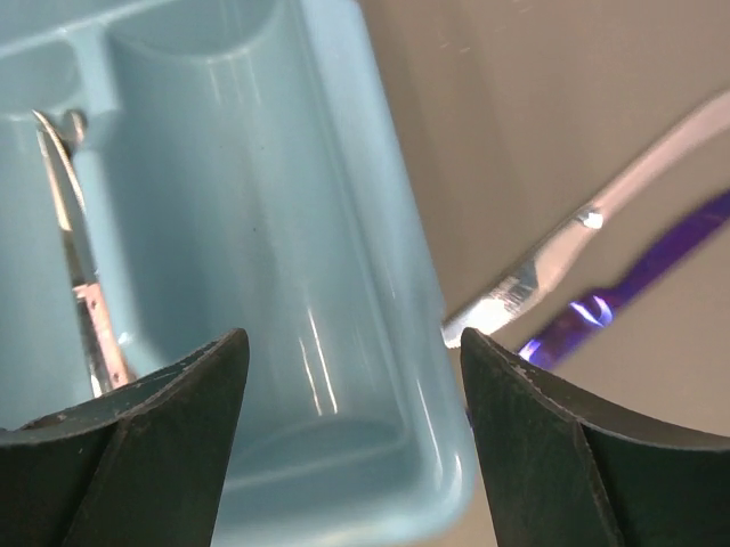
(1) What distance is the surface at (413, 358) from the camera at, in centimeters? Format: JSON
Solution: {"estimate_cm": 16.7}
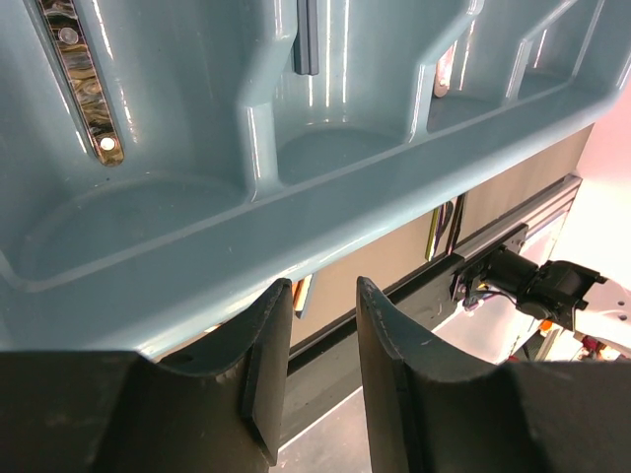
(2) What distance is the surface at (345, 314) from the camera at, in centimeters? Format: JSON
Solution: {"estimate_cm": 42.3}
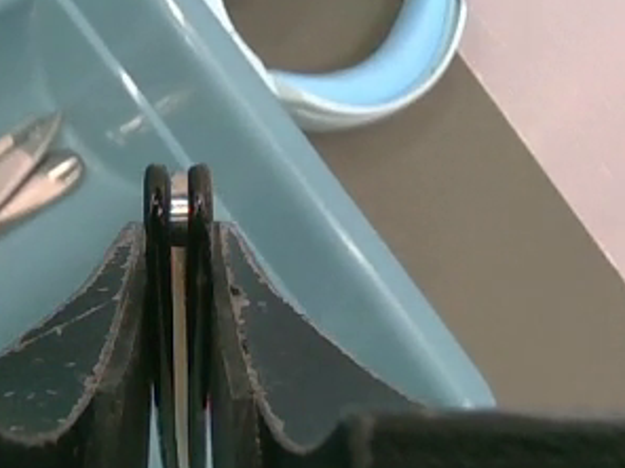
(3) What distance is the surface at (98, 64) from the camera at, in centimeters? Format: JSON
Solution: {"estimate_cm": 31.7}
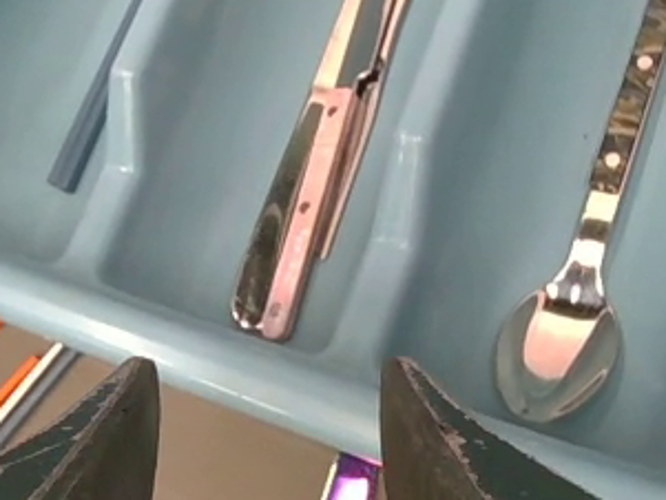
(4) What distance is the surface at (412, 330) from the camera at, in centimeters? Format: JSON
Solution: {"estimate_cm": 31.8}
